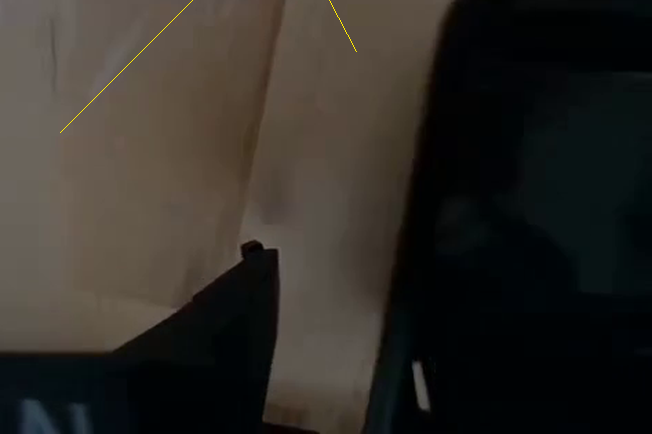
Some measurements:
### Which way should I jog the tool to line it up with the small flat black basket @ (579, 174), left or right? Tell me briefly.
Right, as far as I can tell.

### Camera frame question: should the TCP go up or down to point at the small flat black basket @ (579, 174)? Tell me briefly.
Up, in the image.

